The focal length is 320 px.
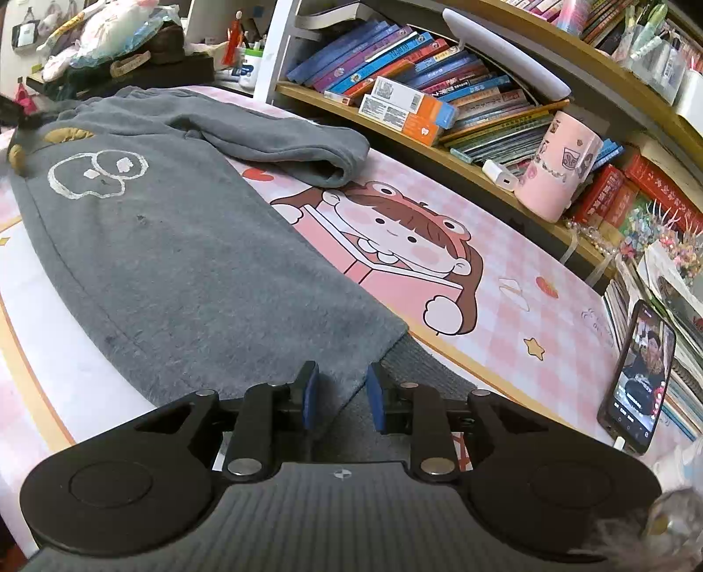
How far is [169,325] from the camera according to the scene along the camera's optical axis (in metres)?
0.142

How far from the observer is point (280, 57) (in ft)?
1.661

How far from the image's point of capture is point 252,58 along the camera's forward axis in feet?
1.906

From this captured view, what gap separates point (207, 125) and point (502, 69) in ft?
1.490

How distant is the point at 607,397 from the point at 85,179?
1.662ft

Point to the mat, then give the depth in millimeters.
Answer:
(505,282), 312 millimeters

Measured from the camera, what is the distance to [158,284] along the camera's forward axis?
15.5cm

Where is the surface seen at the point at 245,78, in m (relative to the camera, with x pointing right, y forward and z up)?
(-0.215, 0.614, 0.490)

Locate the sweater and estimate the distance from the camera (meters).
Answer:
(176,247), 0.182 meters

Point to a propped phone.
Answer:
[637,379]

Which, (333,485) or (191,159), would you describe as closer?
(333,485)

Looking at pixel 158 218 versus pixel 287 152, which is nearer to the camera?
pixel 158 218

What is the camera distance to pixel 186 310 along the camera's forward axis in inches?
5.90

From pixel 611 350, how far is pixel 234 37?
89.1cm

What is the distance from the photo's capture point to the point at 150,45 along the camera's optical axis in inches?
18.59

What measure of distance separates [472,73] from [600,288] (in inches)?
16.15

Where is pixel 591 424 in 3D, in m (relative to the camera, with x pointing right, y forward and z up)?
(0.212, 0.198, -0.111)

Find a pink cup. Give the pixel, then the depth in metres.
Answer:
(558, 167), 0.362 metres

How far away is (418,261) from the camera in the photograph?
0.936ft

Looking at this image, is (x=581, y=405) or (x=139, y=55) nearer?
(x=581, y=405)

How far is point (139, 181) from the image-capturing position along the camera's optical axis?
0.241 m
